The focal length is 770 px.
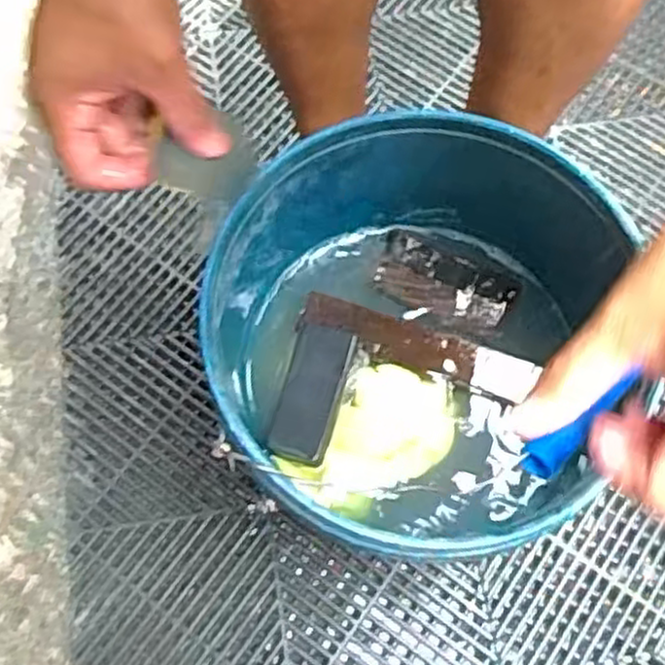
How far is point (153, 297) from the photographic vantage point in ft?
2.817

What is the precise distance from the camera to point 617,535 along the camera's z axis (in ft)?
2.526

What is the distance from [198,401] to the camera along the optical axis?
0.826 m

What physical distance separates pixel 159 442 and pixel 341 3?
46.3 centimetres

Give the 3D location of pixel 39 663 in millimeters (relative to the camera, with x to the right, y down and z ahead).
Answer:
(-288, 325, 751)

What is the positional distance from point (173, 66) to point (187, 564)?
1.725 feet

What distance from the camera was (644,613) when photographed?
29.30 inches

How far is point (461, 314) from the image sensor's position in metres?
0.661

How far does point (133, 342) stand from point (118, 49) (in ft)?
1.635

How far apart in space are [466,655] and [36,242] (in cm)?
64.8

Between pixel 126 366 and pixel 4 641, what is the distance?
0.975ft

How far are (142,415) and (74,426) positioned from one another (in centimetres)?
7.2

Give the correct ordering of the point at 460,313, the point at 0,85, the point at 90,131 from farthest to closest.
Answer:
1. the point at 0,85
2. the point at 460,313
3. the point at 90,131

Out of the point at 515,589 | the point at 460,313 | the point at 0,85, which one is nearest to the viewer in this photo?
the point at 460,313

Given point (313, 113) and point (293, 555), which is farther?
point (293, 555)

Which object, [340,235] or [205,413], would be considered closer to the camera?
[340,235]

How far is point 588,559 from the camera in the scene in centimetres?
76.1

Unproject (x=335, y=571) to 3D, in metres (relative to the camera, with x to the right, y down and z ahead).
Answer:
(0.004, 0.240, 0.765)

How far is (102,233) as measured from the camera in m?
0.880

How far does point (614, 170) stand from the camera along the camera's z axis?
92.2 centimetres

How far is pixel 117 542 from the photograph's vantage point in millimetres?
769

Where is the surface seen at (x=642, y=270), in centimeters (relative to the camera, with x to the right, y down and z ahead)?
(12.5, -2.5, 30.8)

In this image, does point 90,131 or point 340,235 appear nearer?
point 90,131
